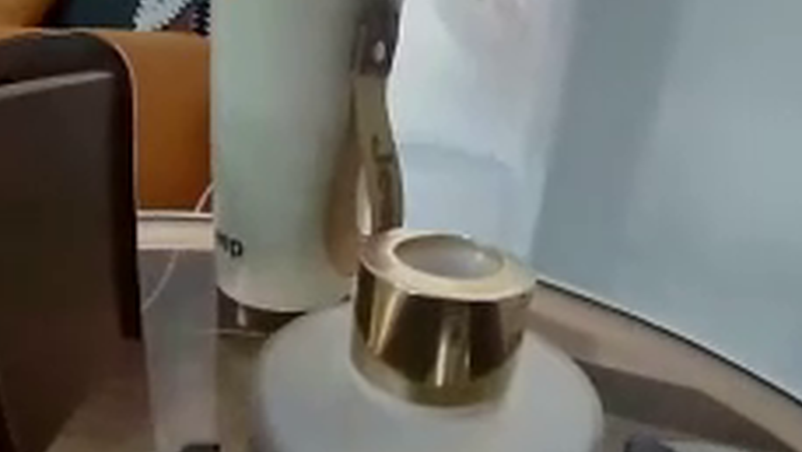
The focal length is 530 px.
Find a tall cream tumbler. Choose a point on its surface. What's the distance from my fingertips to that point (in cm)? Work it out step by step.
Where the fingertips would meet: at (466, 437), depth ≈ 11.0 cm
Tall cream tumbler: at (299, 92), depth ≈ 19.5 cm
Ahead = object depth − fingertip depth = 19.5 − 11.0 = 8.5 cm
Right of the fingertips ≈ -5.7 cm
Down from the fingertips ≈ -9.2 cm
Distance = √(ahead² + right² + down²) = √(8.5² + (-5.7)² + (-9.2)²) = 13.8 cm
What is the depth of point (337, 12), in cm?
18.9
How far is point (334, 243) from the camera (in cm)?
21.9
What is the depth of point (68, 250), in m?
0.15
